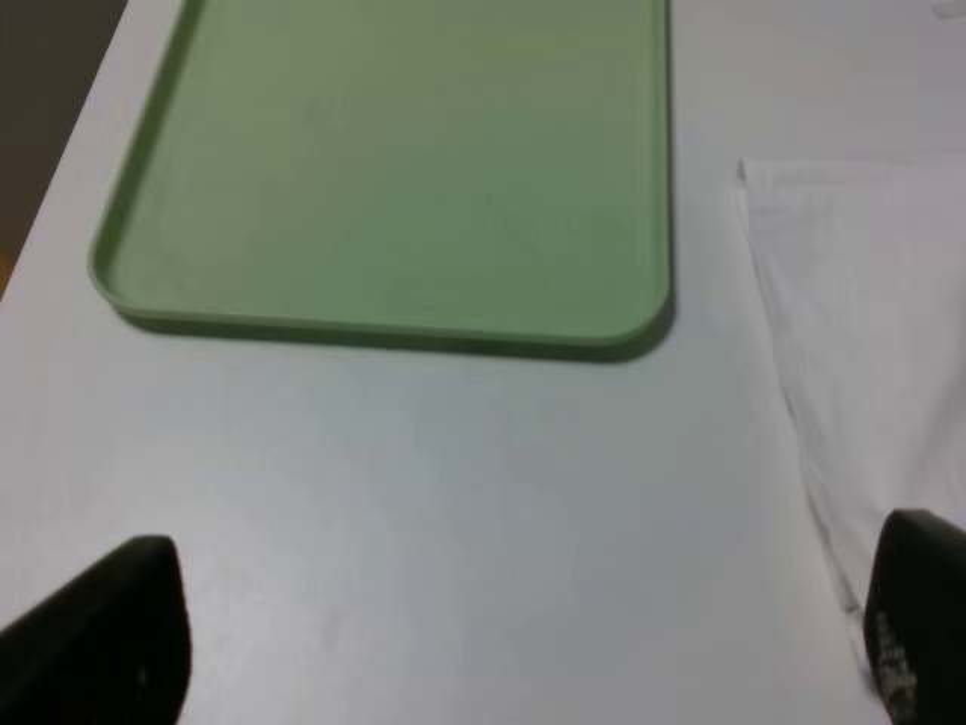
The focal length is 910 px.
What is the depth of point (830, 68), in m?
0.441
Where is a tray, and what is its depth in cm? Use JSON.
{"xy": [394, 151], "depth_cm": 40.9}
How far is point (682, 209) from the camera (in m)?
0.397
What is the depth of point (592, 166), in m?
0.404
